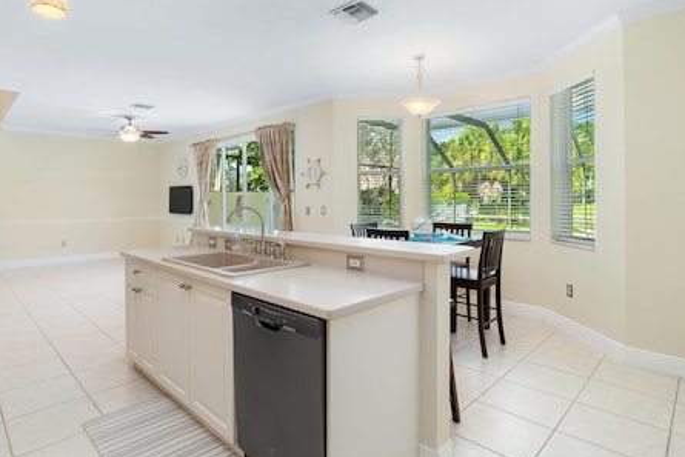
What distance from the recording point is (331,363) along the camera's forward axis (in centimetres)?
146

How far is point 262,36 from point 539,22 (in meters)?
2.22

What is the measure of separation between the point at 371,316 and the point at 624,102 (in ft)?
9.14

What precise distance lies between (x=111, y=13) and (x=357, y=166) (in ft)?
10.5

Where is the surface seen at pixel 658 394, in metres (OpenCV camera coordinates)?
(1.98, 1.04, 2.76)

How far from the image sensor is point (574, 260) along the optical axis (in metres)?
3.76

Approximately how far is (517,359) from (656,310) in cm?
101

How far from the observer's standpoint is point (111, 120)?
6.22m

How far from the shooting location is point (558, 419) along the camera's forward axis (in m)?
2.44

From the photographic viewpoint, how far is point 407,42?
3.37 metres

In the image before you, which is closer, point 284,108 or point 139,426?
point 139,426

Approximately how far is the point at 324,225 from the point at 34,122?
217 inches

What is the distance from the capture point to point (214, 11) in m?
2.67

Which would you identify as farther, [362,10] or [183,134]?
[183,134]

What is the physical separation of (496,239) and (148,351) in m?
2.80

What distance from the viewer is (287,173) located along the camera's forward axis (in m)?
5.58

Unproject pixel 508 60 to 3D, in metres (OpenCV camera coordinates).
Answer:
(1.64, -1.69, 3.95)

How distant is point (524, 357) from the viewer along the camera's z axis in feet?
10.8

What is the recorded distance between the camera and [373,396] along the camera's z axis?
1.65 metres

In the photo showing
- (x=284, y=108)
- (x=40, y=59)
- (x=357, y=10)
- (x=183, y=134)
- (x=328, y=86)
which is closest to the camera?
(x=357, y=10)

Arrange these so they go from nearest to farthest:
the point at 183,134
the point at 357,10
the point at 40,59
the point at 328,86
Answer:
the point at 357,10
the point at 40,59
the point at 328,86
the point at 183,134

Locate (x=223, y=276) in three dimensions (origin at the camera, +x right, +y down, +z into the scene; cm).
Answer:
(-62, 24, 196)
